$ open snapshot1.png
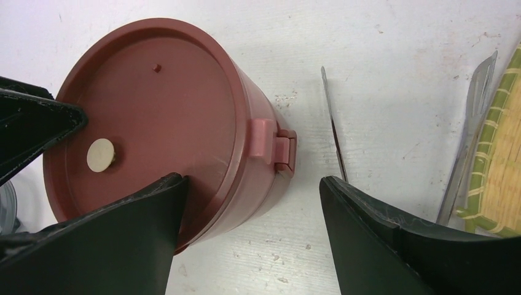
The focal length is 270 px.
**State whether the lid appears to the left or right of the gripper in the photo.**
left

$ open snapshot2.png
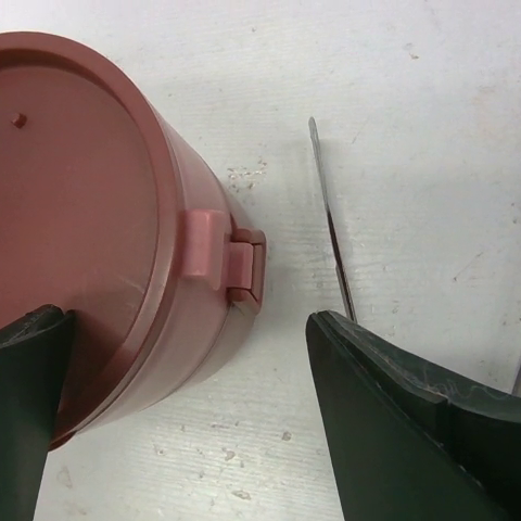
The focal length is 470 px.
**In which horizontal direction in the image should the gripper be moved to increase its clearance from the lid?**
right

